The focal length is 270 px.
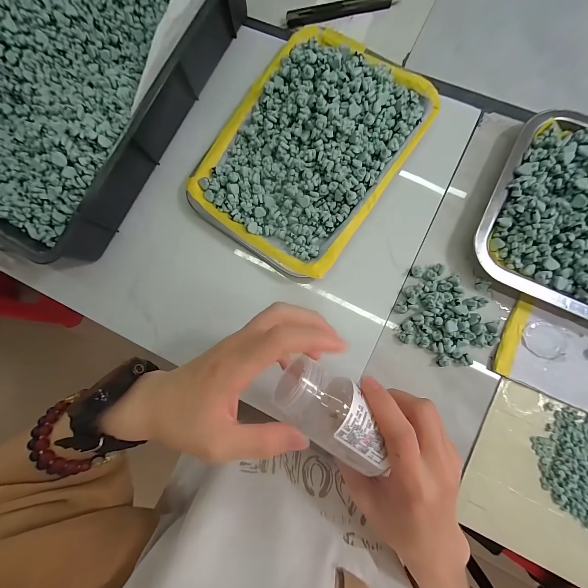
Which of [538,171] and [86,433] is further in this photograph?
[538,171]

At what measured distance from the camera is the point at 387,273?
0.940 feet

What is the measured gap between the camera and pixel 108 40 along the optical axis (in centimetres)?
32.4

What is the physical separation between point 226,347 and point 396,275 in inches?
7.78

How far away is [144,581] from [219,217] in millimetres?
293

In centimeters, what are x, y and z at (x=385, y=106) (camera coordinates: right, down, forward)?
(9.7, -19.9, 28.4)

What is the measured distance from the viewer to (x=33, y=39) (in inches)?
12.24

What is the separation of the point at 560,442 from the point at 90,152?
1.744 ft

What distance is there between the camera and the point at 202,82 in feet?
1.03

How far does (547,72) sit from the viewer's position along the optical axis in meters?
0.30

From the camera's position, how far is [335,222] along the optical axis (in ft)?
0.93

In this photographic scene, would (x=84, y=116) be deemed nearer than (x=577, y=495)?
No

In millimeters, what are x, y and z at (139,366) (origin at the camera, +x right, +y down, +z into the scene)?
(-112, 53, 195)

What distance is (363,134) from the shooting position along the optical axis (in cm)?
28.0

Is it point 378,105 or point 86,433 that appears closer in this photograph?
point 86,433

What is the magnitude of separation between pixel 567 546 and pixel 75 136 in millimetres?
604

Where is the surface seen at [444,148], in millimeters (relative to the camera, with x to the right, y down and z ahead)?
(171, -165, 304)

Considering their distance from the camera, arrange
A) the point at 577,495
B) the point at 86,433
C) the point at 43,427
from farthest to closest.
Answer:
the point at 577,495, the point at 43,427, the point at 86,433

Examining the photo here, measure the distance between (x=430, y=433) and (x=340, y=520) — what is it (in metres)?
0.12

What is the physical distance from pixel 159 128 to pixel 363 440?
14.04 inches

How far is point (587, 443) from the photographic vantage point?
0.25 metres

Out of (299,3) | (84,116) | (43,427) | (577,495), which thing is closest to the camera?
(43,427)

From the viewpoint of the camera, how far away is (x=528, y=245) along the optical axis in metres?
0.26
